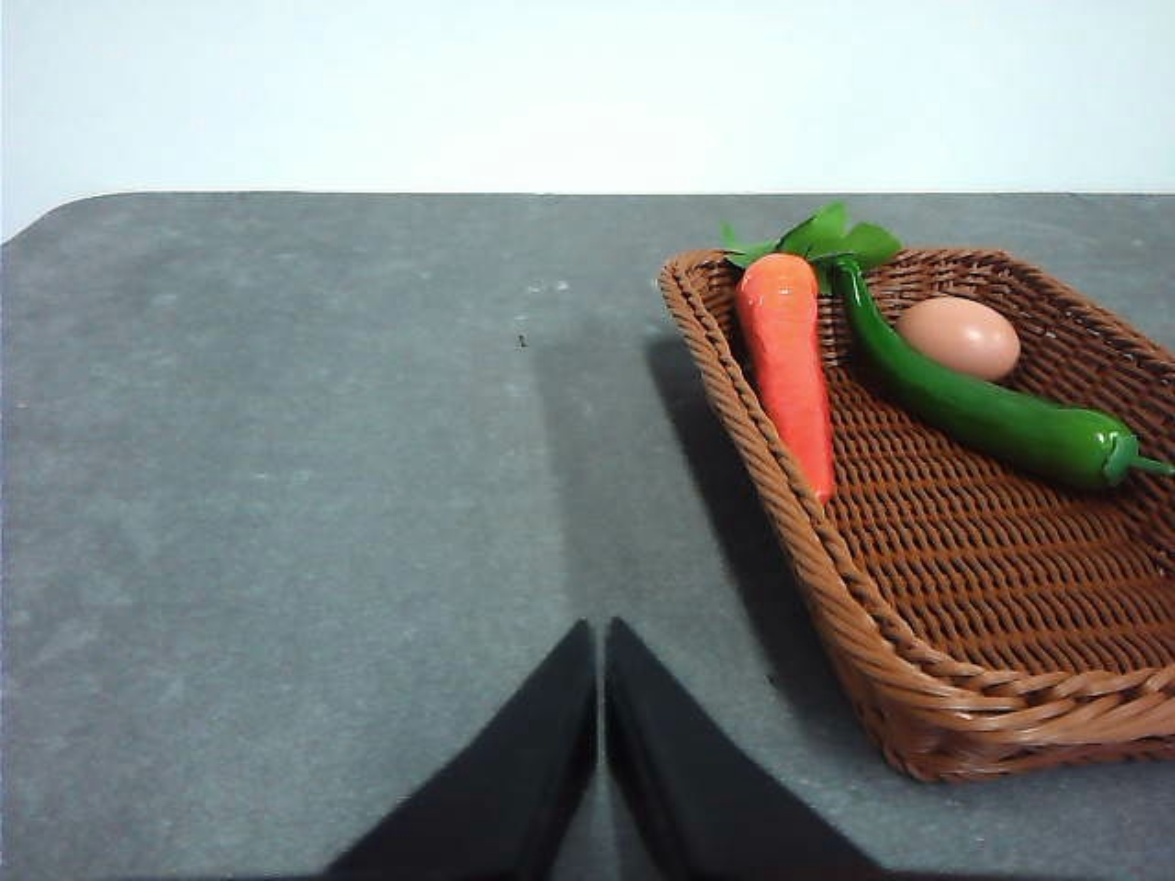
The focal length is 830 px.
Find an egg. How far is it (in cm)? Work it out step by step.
Pixel: (957, 331)
Endpoints: (909, 307), (1015, 360)
Size in the image = √((1015 − 909)² + (360 − 307)²) = 119 px
Physical size ≈ 5.6 cm
Depth = focal length × physical size ÷ size in the image = 830 × 5.6 ÷ 119 = 39.1 cm
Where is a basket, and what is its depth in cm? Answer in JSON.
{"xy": [994, 606], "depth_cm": 29.1}
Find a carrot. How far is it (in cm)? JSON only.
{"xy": [777, 289], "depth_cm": 38.9}
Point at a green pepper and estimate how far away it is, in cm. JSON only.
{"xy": [1078, 448], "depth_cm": 32.7}
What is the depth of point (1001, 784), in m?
0.244
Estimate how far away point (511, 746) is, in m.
0.085
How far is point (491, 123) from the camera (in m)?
0.684
